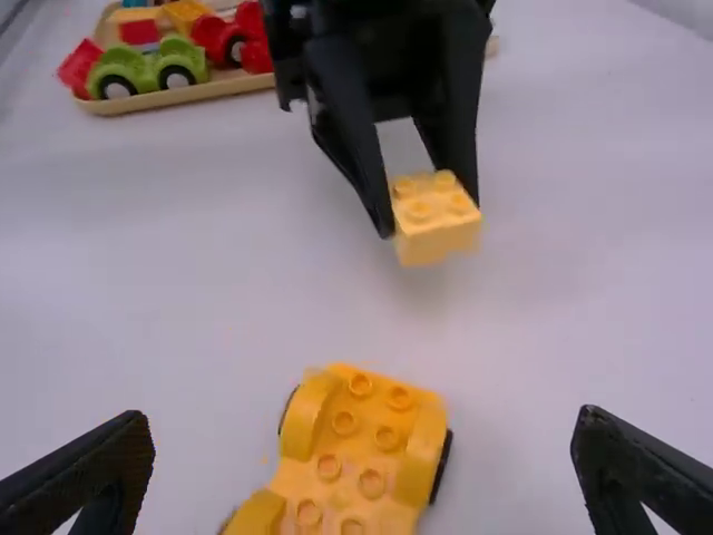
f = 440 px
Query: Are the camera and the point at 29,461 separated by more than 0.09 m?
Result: Yes
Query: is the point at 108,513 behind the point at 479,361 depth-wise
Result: No
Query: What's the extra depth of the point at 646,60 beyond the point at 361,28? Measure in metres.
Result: 0.218 m
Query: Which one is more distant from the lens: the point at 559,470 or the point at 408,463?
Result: The point at 559,470
